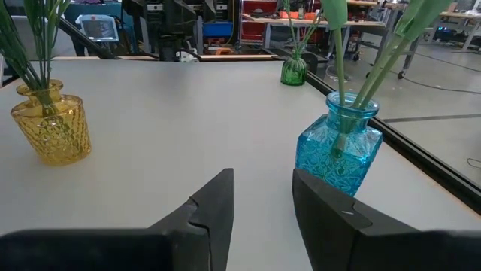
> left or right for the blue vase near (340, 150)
Right
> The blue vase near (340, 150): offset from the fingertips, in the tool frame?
Right: 76 mm, down: 30 mm and forward: 99 mm
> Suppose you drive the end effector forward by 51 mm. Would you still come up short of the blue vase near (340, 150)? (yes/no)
Yes
